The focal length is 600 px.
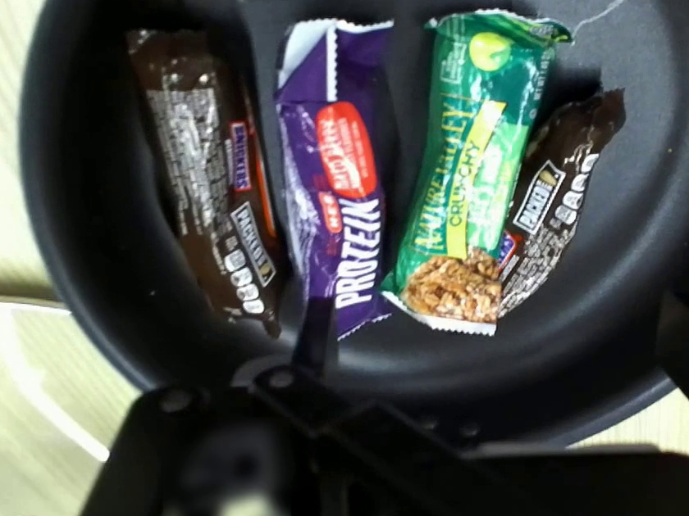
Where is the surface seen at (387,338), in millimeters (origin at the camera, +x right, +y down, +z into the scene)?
(22, 41, 303)

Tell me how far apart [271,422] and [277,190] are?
162 mm

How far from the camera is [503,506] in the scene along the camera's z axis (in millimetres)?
75

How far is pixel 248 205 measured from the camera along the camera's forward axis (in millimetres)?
249

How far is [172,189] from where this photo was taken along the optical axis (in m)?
0.238

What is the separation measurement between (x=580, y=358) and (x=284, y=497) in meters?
0.214

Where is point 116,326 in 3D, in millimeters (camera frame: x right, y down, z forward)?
(-87, 26, 239)

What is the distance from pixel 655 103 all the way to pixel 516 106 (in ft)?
0.254

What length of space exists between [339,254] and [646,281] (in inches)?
5.97

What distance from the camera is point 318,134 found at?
21.8cm

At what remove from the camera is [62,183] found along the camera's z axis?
0.680 ft

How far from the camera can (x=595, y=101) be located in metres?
0.226

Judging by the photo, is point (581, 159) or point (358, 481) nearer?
point (358, 481)

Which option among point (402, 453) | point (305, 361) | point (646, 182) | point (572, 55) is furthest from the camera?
point (646, 182)

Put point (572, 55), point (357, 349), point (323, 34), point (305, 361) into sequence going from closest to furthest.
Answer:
point (305, 361), point (323, 34), point (572, 55), point (357, 349)

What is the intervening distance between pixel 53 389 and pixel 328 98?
0.779 ft

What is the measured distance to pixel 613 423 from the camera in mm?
264

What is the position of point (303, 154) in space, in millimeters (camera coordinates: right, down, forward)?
(-15, -39, 225)

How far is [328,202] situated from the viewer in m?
0.234

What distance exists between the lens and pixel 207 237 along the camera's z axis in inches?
9.44

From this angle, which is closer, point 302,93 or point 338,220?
point 302,93

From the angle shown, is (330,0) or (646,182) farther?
(646,182)

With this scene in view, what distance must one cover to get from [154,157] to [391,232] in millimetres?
103
